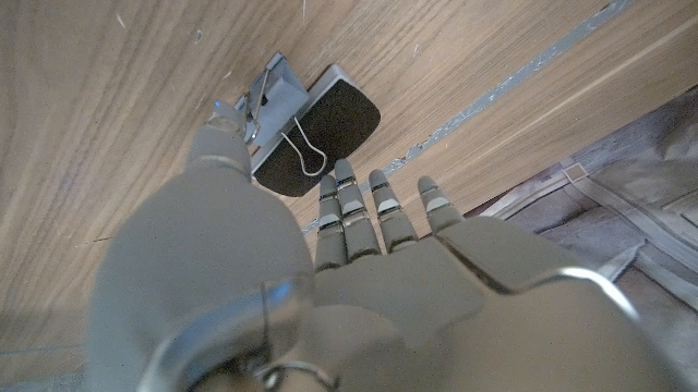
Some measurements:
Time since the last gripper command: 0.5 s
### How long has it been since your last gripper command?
It has been 0.5 s since my last gripper command.

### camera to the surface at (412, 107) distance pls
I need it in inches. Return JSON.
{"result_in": 9.0}

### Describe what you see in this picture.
My grey robotic hand is reaching over a wood-grain surface toward a dark, rounded block with metal binder clips on it, with patterned fabric off to the right.

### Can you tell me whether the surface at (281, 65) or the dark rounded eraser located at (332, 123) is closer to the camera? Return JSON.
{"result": "surface at (281, 65)"}

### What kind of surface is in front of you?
It is a light brown wood-grain surface with some scratches and a worn strip across it.

